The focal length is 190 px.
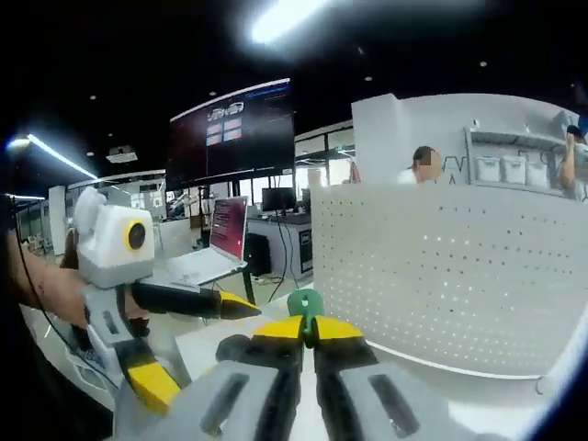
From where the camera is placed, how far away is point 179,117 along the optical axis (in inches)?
24.72

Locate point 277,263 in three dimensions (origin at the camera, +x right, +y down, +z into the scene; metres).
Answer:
(-0.390, 0.529, 2.660)

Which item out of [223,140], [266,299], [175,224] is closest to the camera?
[223,140]

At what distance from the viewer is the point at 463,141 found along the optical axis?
1.763 m

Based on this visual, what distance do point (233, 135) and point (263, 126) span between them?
0.378ft

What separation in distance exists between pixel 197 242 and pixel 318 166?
129.56 inches

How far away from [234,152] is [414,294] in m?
0.662

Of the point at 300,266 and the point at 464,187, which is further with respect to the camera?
the point at 300,266

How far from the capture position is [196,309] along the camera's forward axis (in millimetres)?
157

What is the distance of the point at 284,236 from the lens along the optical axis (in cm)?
256.6

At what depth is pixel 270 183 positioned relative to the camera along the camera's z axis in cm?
553.8

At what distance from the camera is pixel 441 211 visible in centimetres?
25.9

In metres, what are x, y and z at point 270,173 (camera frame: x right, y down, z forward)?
(-0.113, -0.167, 0.601)

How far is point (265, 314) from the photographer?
0.547 m

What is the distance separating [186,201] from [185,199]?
0.058 m

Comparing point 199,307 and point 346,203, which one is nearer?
point 199,307

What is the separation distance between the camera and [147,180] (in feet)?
12.426
